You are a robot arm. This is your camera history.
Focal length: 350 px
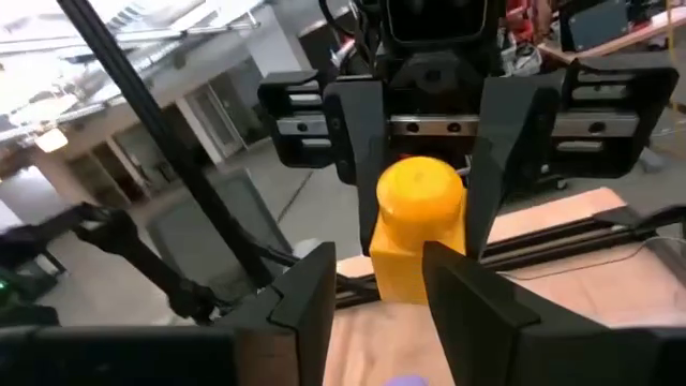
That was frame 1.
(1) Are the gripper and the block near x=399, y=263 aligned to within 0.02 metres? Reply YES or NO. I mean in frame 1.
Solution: YES
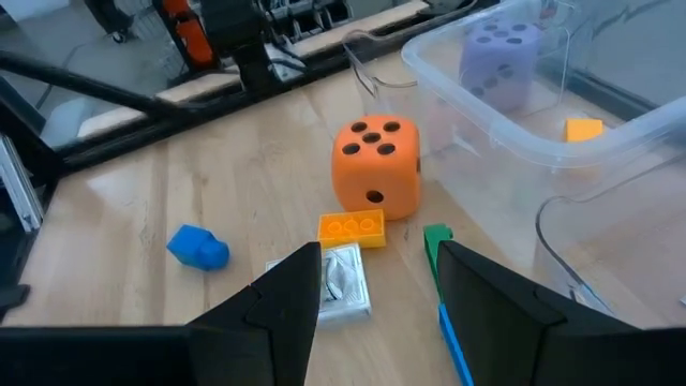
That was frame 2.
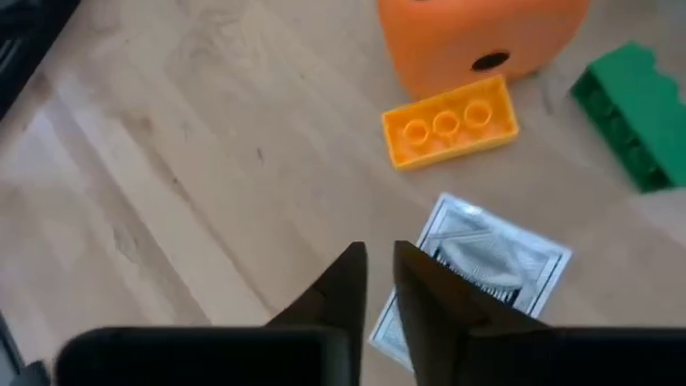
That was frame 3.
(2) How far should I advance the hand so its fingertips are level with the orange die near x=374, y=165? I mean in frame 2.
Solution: around 0.201 metres
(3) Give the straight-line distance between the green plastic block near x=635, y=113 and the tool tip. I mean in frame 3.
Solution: around 0.130 metres
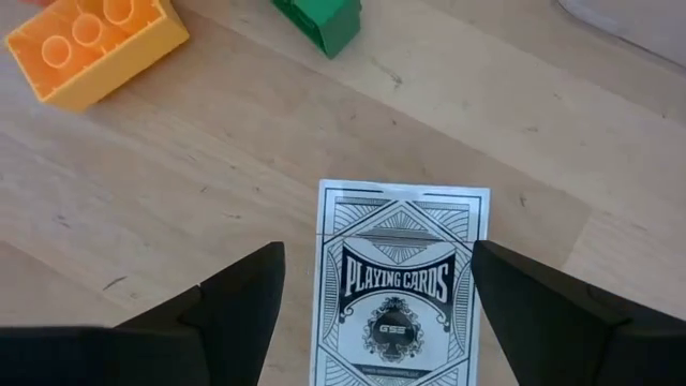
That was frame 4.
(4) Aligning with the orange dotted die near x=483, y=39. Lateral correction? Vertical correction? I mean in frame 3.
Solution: right 0.045 metres, up 0.066 metres
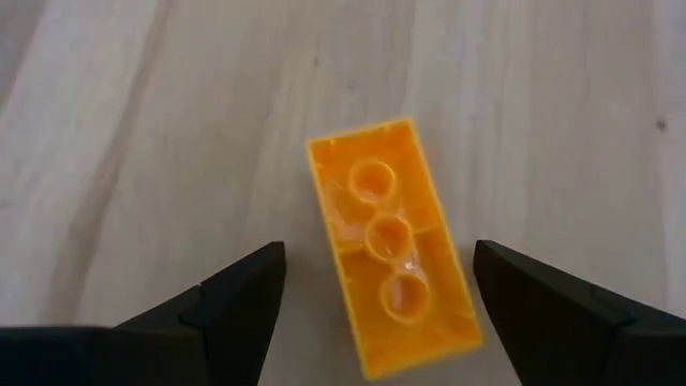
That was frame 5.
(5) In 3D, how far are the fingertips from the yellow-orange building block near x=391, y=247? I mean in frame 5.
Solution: around 0.015 metres
